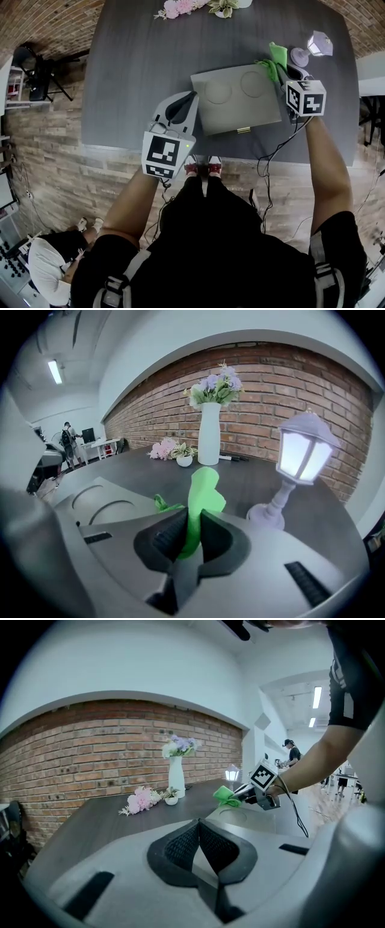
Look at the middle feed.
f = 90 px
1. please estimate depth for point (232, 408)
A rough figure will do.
~438 millimeters
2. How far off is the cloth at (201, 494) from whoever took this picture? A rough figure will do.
~105 millimeters
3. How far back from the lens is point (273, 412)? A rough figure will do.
~332 millimeters
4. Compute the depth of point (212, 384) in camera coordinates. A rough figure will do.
~218 millimeters
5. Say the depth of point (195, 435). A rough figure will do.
~625 millimeters
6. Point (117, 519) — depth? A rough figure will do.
~89 millimeters
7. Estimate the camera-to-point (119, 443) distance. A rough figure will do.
~1380 millimeters
